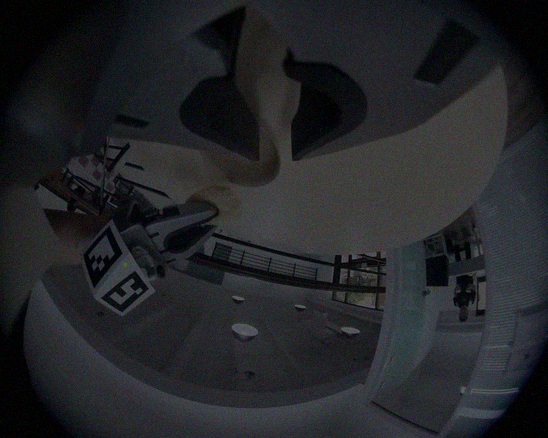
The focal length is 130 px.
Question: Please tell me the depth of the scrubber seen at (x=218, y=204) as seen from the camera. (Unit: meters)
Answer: 0.18

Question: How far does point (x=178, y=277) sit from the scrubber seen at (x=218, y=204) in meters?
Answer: 5.51

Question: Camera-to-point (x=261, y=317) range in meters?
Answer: 3.89

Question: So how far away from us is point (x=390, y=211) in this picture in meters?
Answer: 0.25

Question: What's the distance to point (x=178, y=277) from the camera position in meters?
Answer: 3.87

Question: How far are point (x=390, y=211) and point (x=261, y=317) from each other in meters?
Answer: 5.02

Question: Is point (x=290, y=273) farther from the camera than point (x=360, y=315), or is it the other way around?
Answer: point (x=290, y=273)

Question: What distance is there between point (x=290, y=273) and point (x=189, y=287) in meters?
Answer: 3.75

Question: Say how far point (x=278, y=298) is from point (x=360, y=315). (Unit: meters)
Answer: 2.77

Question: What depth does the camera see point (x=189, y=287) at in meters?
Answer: 3.81

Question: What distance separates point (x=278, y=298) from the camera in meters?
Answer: 4.31

